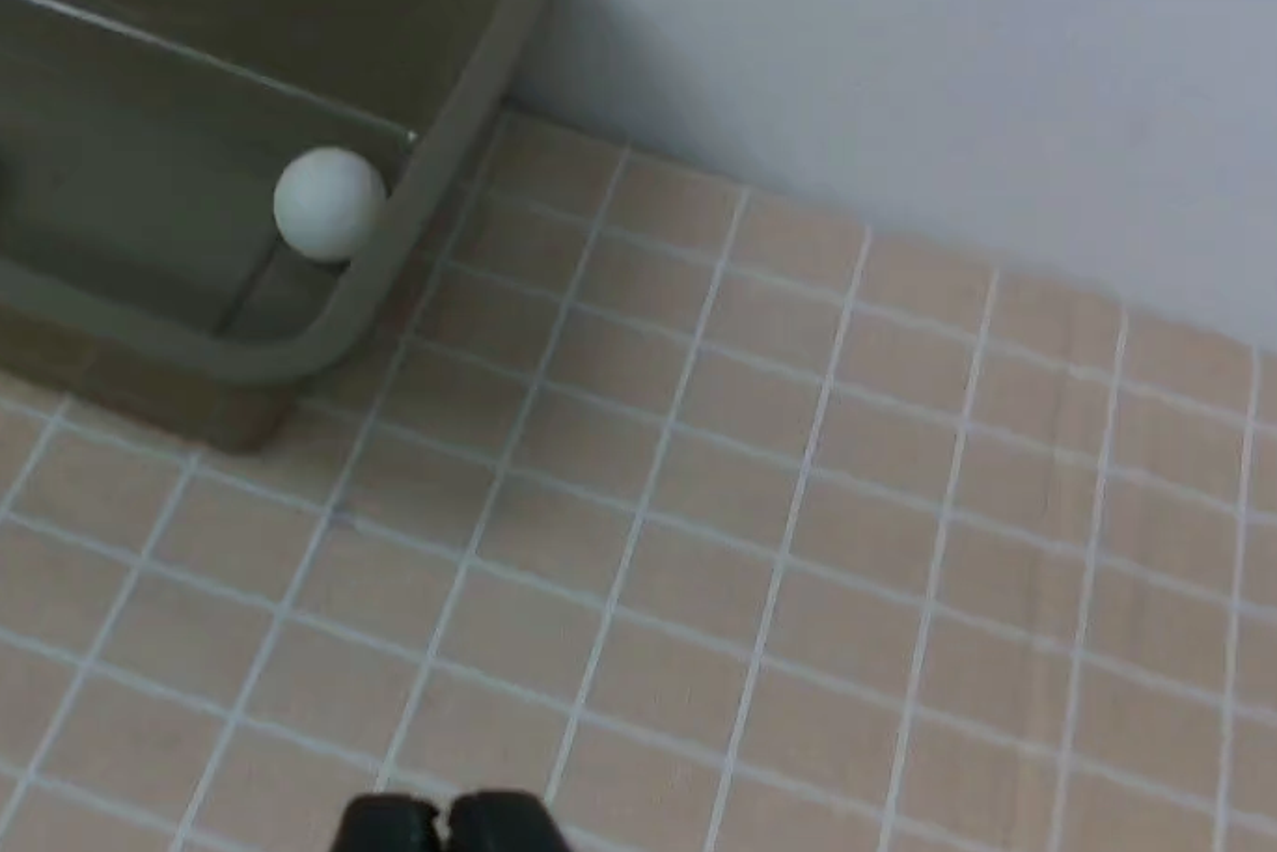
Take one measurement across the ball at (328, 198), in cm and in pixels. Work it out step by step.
True span ≈ 3.9 cm
Endpoints: (300, 255), (351, 153)
Span in pixels = sqrt((351 - 300)^2 + (255 - 153)^2) = 114 px
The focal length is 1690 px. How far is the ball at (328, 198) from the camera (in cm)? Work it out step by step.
Depth = focal length * true span / span in pixels = 1690 * 3.9 / 114 = 57.8 cm
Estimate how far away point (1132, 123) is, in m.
0.563
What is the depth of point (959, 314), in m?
0.610
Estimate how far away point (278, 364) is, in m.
0.462
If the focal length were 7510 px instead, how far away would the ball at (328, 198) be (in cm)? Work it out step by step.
Depth = focal length * true span / span in pixels = 7510 * 3.9 / 114 = 256.9 cm
